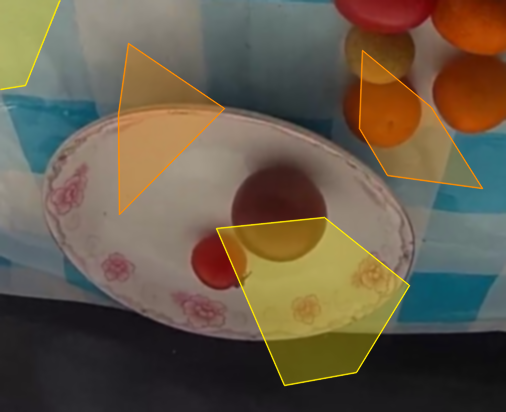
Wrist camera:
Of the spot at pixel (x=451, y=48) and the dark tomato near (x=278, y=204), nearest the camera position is the spot at pixel (x=451, y=48).
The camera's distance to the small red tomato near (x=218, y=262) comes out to 28 centimeters.
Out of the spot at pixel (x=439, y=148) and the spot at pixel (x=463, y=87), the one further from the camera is the spot at pixel (x=439, y=148).
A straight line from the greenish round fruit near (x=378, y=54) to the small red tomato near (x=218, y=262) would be 14 centimeters long.
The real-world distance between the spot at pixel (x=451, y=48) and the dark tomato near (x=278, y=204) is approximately 10 centimeters.
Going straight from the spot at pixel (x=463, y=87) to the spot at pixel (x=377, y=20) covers 5 centimeters.
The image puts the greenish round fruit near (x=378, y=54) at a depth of 18 centimeters.
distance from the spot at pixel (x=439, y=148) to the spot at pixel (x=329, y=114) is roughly 5 centimeters
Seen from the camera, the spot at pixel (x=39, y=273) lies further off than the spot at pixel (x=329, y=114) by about 13 centimeters.
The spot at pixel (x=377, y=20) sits 15 centimeters from the camera.
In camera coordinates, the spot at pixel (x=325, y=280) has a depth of 30 centimeters.
